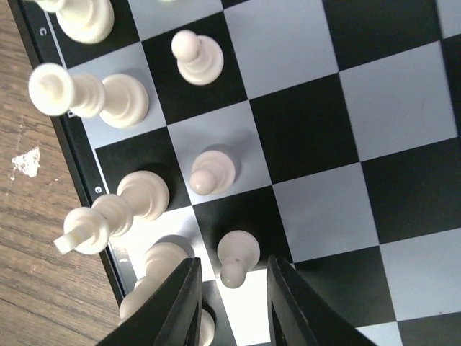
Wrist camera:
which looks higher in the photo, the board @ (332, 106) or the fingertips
The board @ (332, 106) is higher in the photo.

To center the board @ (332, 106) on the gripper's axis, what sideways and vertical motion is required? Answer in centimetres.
You'd move 3.4 cm right and 5.1 cm up.

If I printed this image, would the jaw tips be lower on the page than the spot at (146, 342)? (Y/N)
N.

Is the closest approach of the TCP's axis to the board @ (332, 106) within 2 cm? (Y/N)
N

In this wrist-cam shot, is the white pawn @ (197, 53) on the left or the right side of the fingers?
My answer: left.

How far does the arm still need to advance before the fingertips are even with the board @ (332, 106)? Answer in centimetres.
2.5 cm or so.

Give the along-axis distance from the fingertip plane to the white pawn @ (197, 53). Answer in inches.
Roughly 0.6 in.

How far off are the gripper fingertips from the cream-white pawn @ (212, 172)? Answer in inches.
It's 1.4 in.

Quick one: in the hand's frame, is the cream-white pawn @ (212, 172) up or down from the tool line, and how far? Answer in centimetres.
Go 3.5 cm up.

